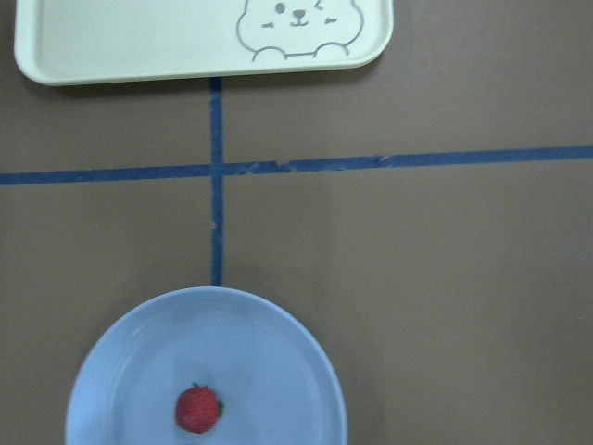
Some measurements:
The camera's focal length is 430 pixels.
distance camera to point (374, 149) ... 34.0 cm
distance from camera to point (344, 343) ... 32.8 cm
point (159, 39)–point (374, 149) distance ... 19.8 cm
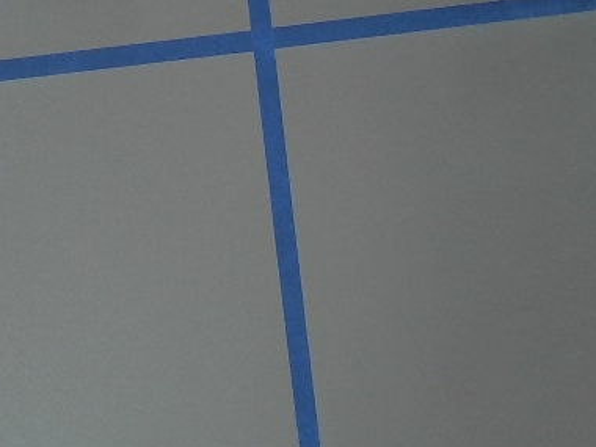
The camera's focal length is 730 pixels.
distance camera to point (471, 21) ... 33.9 cm
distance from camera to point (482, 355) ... 35.3 cm
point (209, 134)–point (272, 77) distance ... 3.9 cm
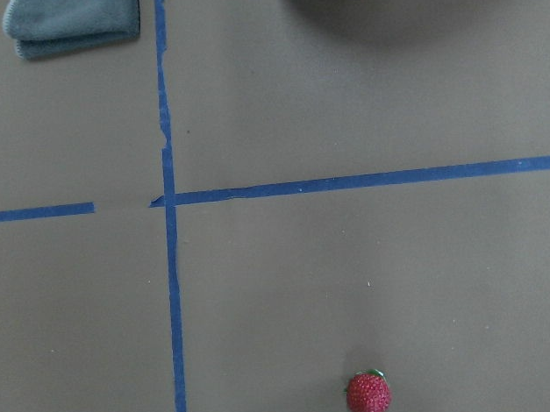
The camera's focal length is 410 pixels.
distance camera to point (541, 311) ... 29.3 cm
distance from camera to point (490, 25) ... 30.8 cm
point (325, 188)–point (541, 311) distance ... 18.1 cm
